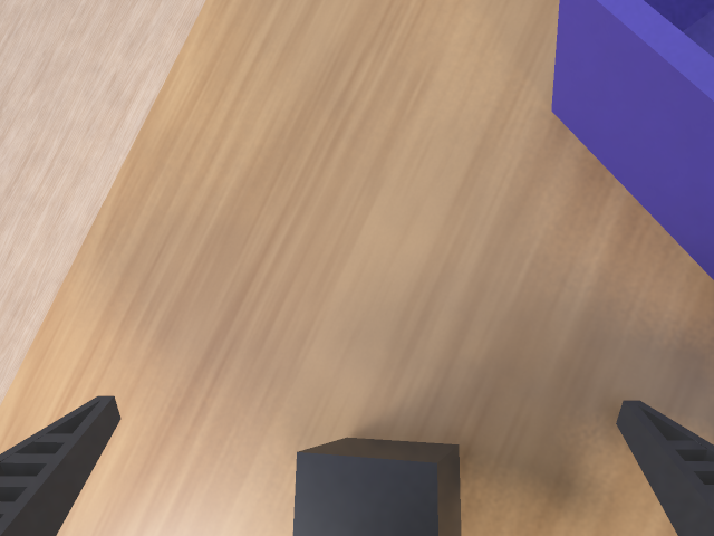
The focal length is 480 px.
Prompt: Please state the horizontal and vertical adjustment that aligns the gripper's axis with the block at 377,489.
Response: right: 0.2 centimetres / down: 0.7 centimetres

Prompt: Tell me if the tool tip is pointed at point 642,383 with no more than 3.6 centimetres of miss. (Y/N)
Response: N

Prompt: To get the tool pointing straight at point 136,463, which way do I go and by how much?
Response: left: 6.6 centimetres / down: 4.4 centimetres

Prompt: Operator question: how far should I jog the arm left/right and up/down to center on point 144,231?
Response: left: 7.3 centimetres / up: 0.9 centimetres

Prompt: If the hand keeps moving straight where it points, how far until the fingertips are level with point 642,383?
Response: 0.8 centimetres

